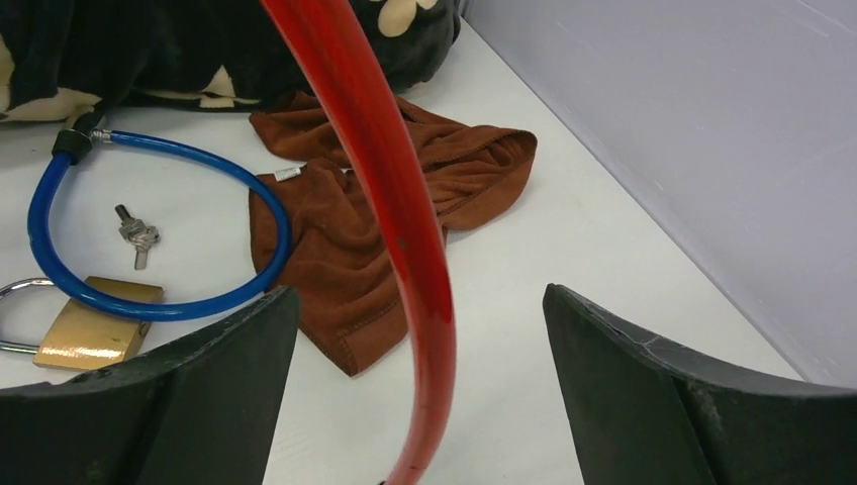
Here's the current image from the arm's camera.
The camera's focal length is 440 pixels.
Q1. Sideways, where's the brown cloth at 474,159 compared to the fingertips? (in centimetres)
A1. Should be 5 cm to the right.

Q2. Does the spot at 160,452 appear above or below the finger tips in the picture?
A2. In the picture, the spot at 160,452 is below the finger tips.

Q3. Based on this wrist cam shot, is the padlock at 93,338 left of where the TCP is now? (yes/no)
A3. yes

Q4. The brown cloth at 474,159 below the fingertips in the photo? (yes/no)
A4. No.

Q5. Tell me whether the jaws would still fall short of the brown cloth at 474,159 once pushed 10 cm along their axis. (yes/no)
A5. yes

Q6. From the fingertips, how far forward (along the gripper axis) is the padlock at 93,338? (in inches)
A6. Around 2 in to go.

